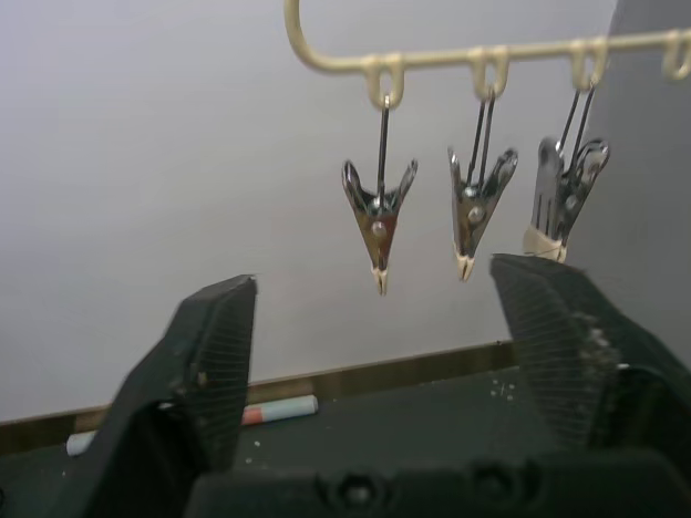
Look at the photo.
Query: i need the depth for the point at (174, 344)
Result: about 7.5 cm
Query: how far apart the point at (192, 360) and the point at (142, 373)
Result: about 0.8 cm
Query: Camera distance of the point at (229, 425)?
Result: about 8.0 cm
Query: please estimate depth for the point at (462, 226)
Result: about 26.8 cm
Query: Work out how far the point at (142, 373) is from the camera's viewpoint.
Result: about 7.1 cm
